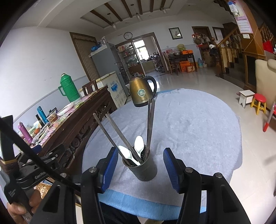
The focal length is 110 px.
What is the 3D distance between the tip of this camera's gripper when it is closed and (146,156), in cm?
12.8

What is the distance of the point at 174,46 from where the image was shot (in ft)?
11.236

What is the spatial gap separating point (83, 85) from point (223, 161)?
8.211 feet

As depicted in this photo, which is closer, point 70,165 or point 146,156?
point 146,156

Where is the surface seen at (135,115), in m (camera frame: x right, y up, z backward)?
(-0.025, 0.035, -0.642)

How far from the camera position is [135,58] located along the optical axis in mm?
3962

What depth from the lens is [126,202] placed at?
23.4 centimetres

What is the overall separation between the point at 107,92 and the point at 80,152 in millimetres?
679

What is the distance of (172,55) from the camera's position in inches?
129.58

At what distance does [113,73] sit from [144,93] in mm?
2042

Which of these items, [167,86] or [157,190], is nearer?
[157,190]

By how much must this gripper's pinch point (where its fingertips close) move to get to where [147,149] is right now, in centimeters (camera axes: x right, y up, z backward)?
(1.7, -3.1, -11.3)

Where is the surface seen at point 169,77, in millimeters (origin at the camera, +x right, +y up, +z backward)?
(1055, 1553, -3443)

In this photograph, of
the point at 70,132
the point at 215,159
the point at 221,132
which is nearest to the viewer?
the point at 215,159

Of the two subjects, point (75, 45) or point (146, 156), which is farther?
point (75, 45)

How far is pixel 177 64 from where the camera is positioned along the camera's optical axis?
3574 mm

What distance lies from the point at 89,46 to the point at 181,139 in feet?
11.517

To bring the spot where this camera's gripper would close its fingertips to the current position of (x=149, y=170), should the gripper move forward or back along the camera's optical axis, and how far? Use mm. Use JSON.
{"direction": "forward", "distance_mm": 117}

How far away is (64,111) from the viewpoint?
652 mm

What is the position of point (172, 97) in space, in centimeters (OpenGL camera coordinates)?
(21.9, 15.8, -66.8)

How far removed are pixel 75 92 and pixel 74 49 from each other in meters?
1.946

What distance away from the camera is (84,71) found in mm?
2098

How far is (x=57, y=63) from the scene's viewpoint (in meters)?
1.268

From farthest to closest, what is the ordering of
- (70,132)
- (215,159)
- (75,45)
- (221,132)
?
(75,45) > (70,132) > (221,132) > (215,159)

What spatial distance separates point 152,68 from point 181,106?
15.085 feet

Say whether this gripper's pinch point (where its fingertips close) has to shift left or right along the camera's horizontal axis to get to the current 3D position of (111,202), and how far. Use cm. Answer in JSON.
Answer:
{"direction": "left", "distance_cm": 8.7}

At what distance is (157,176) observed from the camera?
27.6 centimetres
